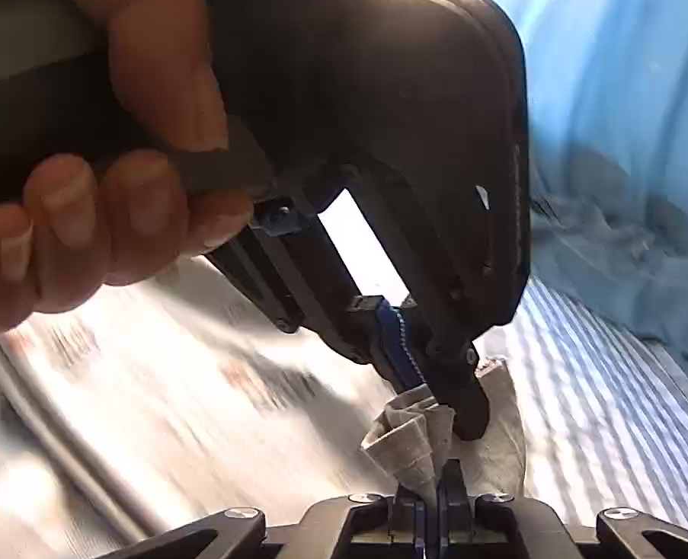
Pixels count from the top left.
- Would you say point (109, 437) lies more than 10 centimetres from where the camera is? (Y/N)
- Y
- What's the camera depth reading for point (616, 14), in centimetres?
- I'd say 119 centimetres.
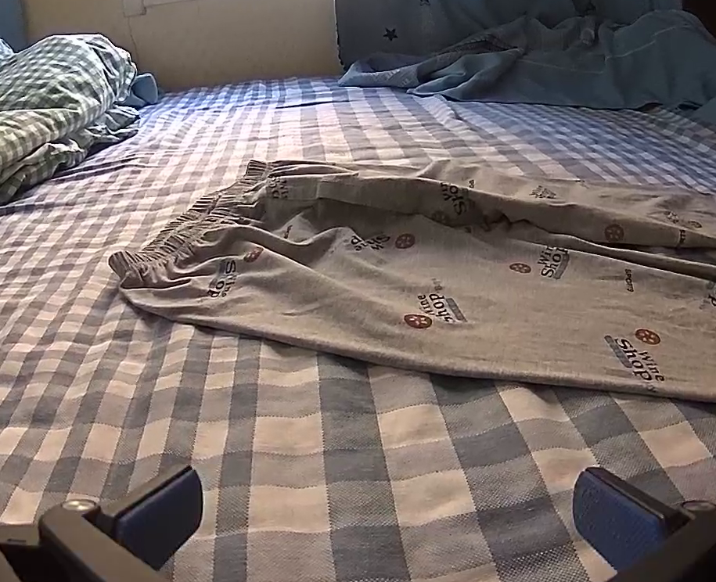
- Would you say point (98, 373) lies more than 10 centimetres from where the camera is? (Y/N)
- Y
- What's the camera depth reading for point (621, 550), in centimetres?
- I'd say 10 centimetres.
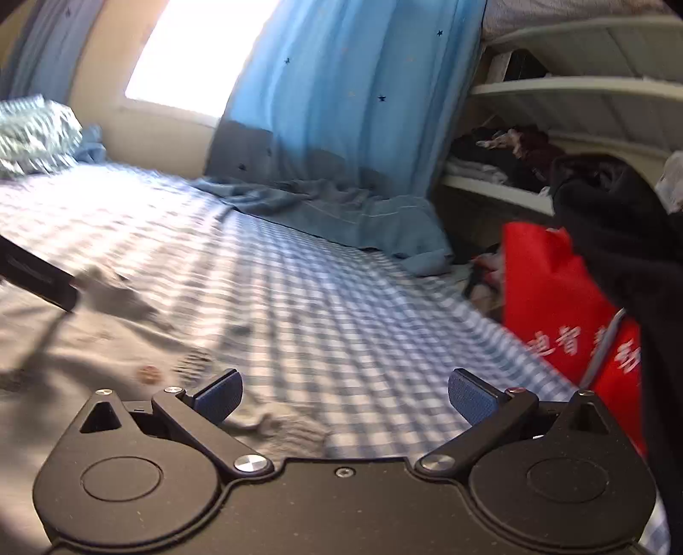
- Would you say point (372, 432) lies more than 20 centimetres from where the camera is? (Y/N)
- Y
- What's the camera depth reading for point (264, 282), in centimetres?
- I'd say 45 centimetres.
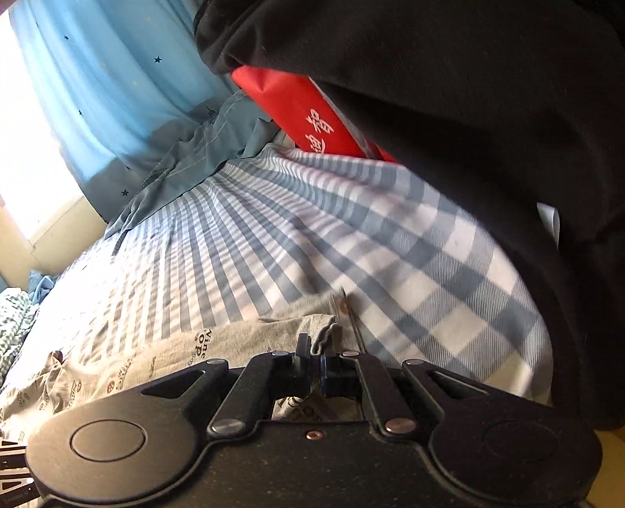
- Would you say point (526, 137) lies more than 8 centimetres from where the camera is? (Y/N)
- Y
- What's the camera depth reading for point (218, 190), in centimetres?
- I'd say 68 centimetres.
